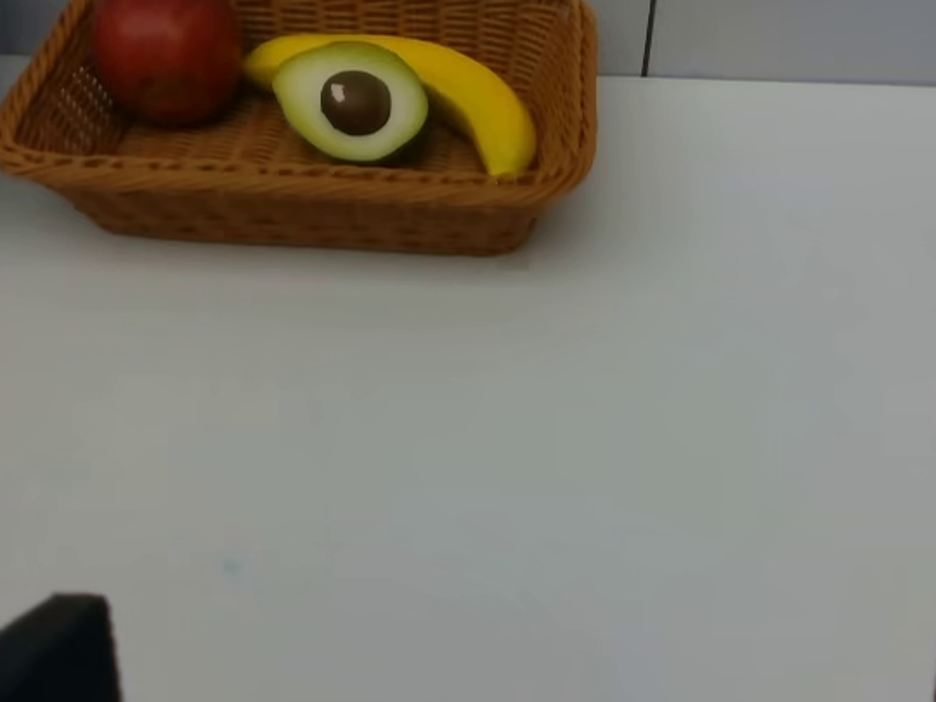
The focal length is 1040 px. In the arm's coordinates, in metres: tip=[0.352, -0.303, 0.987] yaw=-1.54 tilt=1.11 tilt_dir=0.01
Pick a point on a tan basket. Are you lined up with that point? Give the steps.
Tan basket: at (241, 181)
Going straight down, the gripper lands: below the image
Error right in the image ≈ -0.115 m
Error up in the image ≈ 0.334 m
Image right, in the arm's axes = (cos(yaw), sin(yaw)) = (cos(-1.54), sin(-1.54)) = (0.031, -1.000)
Image up, in the arm's axes = (-sin(yaw), cos(yaw)) = (1.000, 0.031)
Move = error right × image right + error up × image up = -0.115 × (0.031, -1.000) + 0.334 × (1.000, 0.031) = (0.330, 0.125) m
Goal = tip + move = (0.352, -0.303) + (0.330, 0.125) = (0.682, -0.178) m
Distance to move = √(0.330² + 0.125²) = 0.353 m
Lined up (within 0.02 m)? 0.353 ≥ 0.02, so no
